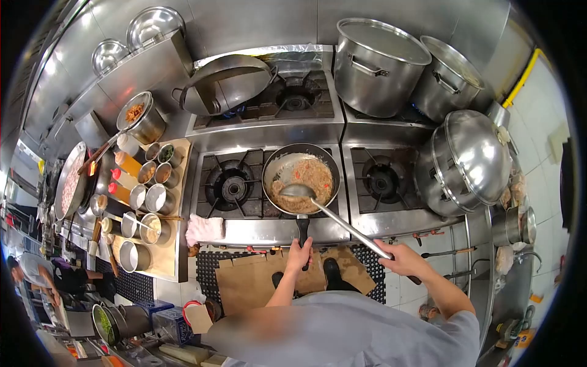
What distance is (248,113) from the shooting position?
76.2 centimetres

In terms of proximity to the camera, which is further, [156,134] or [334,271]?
[334,271]

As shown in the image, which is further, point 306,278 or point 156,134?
point 306,278

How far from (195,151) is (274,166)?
1.344 ft

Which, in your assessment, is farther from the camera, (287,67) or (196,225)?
(287,67)

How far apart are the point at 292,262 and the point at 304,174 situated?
0.360 meters

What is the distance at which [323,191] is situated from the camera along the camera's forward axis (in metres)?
0.705

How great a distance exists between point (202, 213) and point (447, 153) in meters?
0.975

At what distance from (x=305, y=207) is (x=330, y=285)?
78.9 centimetres

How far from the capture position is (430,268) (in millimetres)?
300

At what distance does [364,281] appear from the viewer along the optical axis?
1.202 metres

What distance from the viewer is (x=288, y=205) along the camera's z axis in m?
0.686

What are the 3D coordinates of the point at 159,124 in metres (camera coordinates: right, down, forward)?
(-0.711, -0.340, 0.847)

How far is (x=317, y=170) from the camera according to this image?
29.38 inches

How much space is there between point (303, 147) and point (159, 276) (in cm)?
82.2

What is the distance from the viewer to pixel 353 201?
0.731 m

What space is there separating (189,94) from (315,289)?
140.9 cm

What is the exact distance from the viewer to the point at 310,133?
88.4cm

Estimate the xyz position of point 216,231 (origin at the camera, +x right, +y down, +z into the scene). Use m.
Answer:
(-0.275, 0.183, 0.699)

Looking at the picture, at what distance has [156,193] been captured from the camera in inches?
26.22

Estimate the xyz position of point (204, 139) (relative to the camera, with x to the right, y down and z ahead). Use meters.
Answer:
(-0.409, -0.229, 0.865)

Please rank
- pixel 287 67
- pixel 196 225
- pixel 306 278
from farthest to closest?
pixel 306 278
pixel 287 67
pixel 196 225

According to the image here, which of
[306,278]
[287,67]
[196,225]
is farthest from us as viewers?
[306,278]
